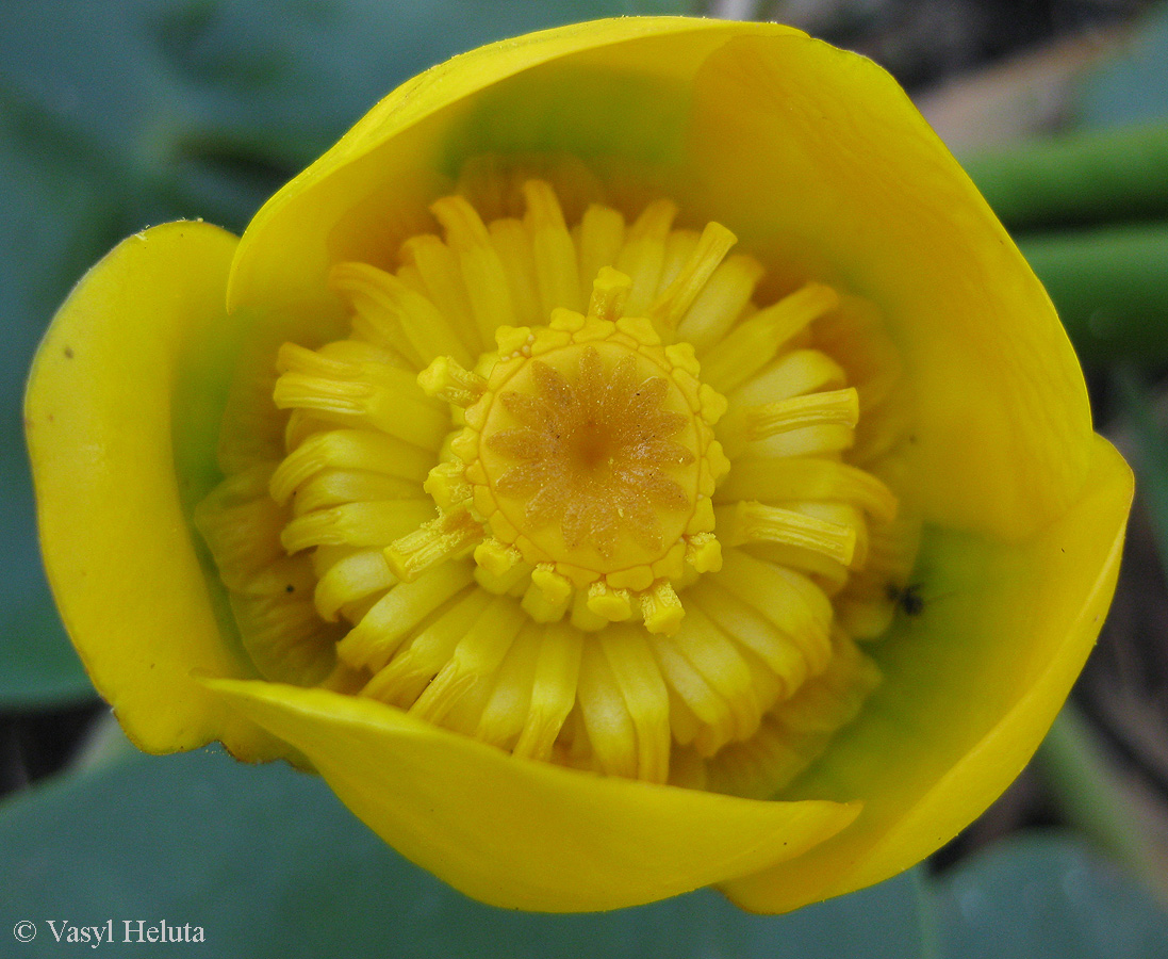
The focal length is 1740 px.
depth at the ring of stamens (cm):
6.7
depth at the spot at (718,339) (cm):
7.2
depth at the cupped yellow sepal at (528,811) (cm):
5.6
depth at the spot at (742,533) (cm):
6.9
depth at the yellow flower at (591,477) (cm):
6.8
depth at the yellow anther at (792,530) (cm):
6.9
more distant of the spot at (1125,345) / the spot at (424,400):
spot at (1125,345)
